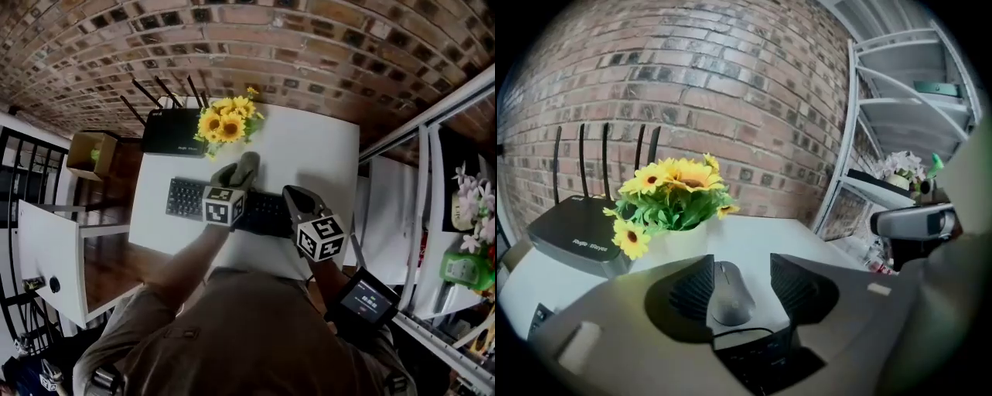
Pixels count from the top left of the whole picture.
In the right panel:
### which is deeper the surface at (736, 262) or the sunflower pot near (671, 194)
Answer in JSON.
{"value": "surface at (736, 262)"}

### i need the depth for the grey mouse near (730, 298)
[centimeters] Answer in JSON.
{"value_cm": 12.7}

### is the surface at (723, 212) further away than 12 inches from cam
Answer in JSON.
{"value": false}

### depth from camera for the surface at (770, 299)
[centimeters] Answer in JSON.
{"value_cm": 15.6}

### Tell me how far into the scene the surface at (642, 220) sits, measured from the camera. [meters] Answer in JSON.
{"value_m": 0.109}

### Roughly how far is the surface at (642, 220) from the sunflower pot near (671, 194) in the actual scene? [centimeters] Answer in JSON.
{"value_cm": 4.8}

